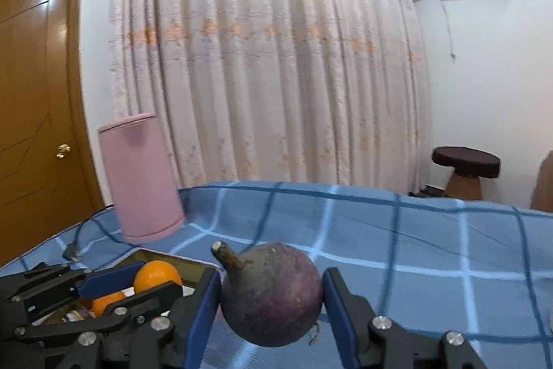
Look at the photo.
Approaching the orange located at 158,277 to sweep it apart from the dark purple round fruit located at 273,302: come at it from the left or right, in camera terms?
right

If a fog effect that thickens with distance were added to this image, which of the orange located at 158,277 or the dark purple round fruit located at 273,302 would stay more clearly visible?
the dark purple round fruit

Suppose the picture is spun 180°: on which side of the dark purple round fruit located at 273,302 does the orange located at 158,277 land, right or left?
right

